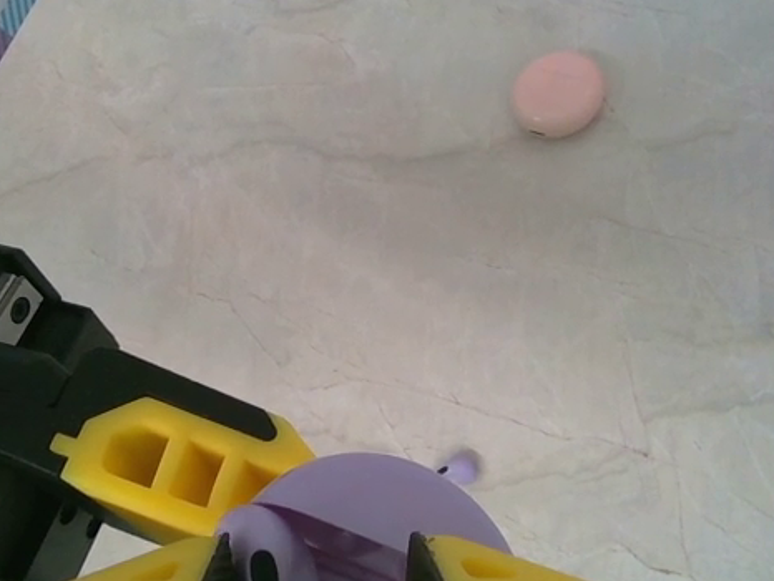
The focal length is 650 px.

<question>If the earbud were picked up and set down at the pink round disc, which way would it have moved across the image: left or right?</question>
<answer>right</answer>
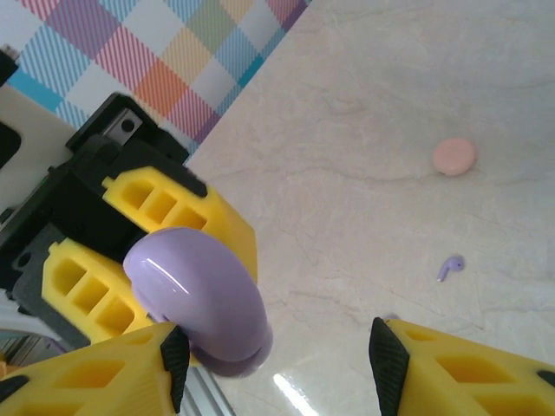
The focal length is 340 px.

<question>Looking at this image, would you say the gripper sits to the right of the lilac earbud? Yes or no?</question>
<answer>no</answer>
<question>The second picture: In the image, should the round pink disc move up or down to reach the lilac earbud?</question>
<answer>down</answer>
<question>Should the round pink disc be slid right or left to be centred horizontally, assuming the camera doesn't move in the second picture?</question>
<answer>left</answer>
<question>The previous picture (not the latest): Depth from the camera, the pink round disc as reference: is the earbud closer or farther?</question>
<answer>closer</answer>
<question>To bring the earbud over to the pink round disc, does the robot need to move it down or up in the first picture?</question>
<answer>up</answer>
